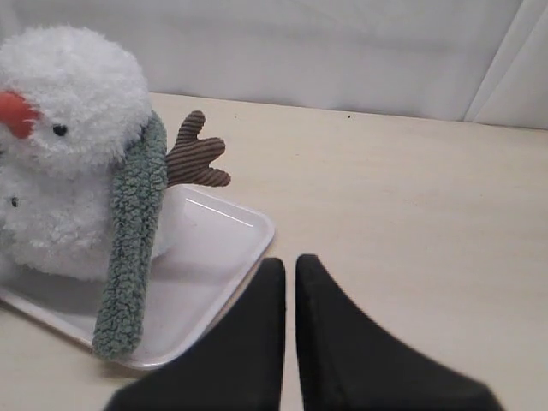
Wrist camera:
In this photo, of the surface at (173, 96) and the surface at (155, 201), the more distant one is the surface at (173, 96).
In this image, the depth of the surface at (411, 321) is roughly 35.4cm.
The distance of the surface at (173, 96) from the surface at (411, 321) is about 50.8cm.
